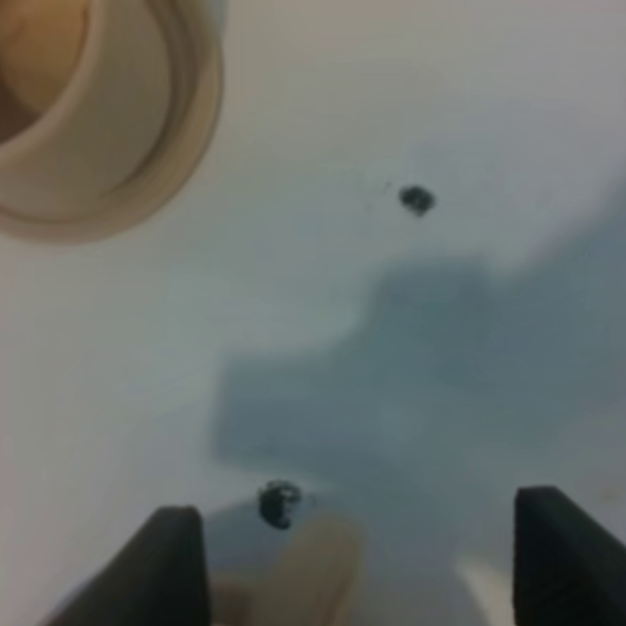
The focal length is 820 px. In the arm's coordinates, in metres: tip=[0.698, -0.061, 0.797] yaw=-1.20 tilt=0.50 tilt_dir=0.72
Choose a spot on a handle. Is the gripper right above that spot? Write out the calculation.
Handle: pixel (310, 572)
Where the gripper would land: (382, 492)
Error right in the picture ~ -0.015 m
Error up in the picture ~ -0.017 m
Picture right, in the arm's axes = (cos(yaw), sin(yaw)) = (cos(-1.20), sin(-1.20)) = (0.362, -0.932)
Picture up, in the arm's axes = (-sin(yaw), cos(yaw)) = (0.932, 0.362)
Move = error right * picture right + error up * picture up = -0.015 * (0.362, -0.932) + (-0.017) * (0.932, 0.362) = (-0.021, 0.008) m
Goal = tip + move = (0.698, -0.061) + (-0.021, 0.008) = (0.677, -0.053) m
Length of the move = sqrt((-0.021)**2 + 0.008**2) = 0.022 m
Lined up (within 0.02 m)? 0.022 >= 0.02, so no
